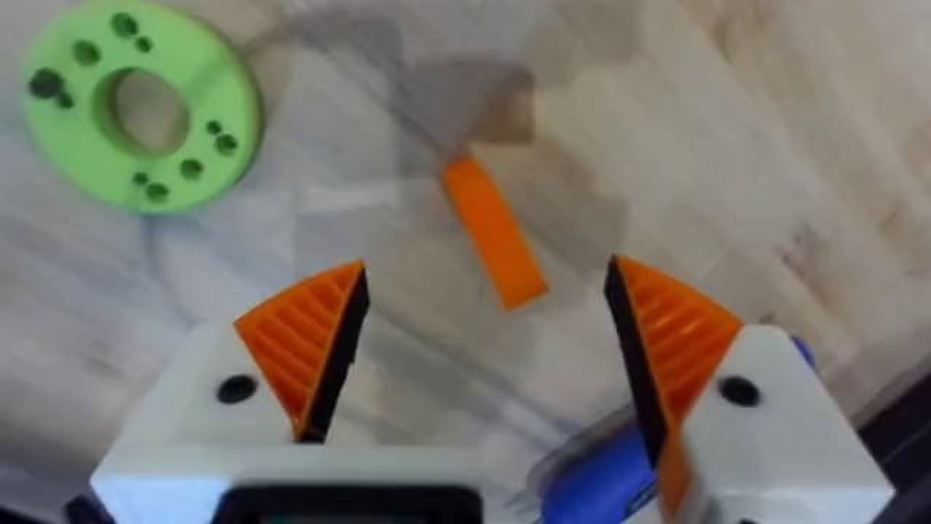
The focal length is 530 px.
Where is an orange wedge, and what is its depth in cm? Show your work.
Location: (495, 235)
Endpoints: (472, 241), (514, 220)
Size in pixels = sqrt((514 - 472)**2 + (241 - 220)**2) = 47 px
Actual size ~ 1.9 cm
Depth = focal length * actual size / size in pixels = 530 * 1.9 / 47 = 21.4 cm
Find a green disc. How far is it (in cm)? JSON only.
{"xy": [143, 105], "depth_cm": 23.6}
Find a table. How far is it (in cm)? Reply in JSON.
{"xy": [728, 133], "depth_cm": 30.2}
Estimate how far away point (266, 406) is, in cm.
15.4
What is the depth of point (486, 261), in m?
0.22
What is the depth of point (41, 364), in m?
0.28
